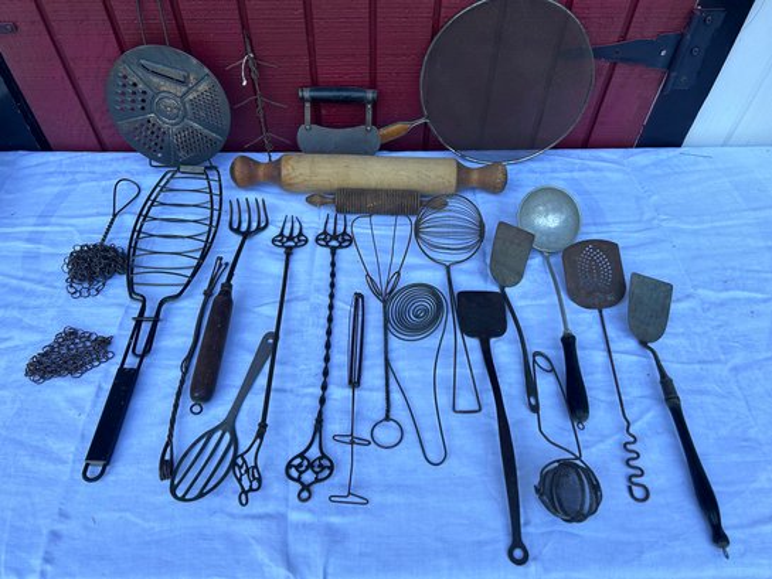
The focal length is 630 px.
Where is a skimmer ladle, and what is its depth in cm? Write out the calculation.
Position in the image: (557, 238)
Edge pixels: (543, 187), (580, 422)
Span in pixels = √((580 − 543)² + (422 − 187)²) = 238 px
Real span ≈ 33.7 cm
Depth = focal length × real span / span in pixels = 630 × 33.7 / 238 = 89.2 cm
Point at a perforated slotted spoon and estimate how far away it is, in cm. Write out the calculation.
Position in the image: (602, 293)
Edge pixels: (588, 239), (642, 500)
Span in pixels = √((642 − 588)² + (500 − 239)²) = 267 px
Real span ≈ 35.9 cm
Depth = focal length × real span / span in pixels = 630 × 35.9 / 267 = 84.7 cm
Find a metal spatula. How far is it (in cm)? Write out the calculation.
Position in the image: (648, 333)
Edge pixels: (636, 273), (727, 557)
Span in pixels = √((727 − 636)² + (557 − 273)²) = 298 px
Real span ≈ 38.0 cm
Depth = focal length × real span / span in pixels = 630 × 38.0 / 298 = 80.3 cm
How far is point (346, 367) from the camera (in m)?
0.770
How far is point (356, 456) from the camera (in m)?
0.705
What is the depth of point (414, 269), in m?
0.872
